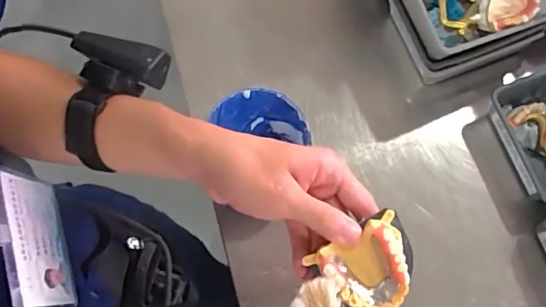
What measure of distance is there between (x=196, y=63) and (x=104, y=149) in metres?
0.399

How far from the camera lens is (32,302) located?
0.357m

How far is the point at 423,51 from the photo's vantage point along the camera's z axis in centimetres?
57.0

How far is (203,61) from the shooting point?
0.776m

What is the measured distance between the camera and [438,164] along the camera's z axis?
2.075 ft

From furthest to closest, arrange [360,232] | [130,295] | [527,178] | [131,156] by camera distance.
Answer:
[527,178]
[130,295]
[131,156]
[360,232]

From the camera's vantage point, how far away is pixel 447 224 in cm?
61.4

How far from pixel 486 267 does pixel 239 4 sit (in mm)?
509

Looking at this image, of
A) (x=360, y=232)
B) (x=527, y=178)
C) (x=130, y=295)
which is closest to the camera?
(x=360, y=232)

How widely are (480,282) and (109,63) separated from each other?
0.481 meters

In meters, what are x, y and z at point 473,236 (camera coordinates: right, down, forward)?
(0.256, 0.106, 0.603)

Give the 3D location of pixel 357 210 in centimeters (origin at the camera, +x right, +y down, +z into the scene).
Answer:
(6.2, 4.1, 35.7)

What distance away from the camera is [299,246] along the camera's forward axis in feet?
1.231

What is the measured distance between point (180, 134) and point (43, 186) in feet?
0.443

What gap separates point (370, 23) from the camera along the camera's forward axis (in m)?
0.703

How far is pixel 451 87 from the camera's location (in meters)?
0.673

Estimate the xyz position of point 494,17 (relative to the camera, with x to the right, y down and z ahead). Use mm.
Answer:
(256, -158, 533)

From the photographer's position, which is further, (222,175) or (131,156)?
(131,156)

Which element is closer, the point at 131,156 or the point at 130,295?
the point at 131,156

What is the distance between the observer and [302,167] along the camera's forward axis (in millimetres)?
346

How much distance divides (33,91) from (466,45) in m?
0.430

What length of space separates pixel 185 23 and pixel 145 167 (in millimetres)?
449

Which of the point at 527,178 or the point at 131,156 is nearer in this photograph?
the point at 131,156
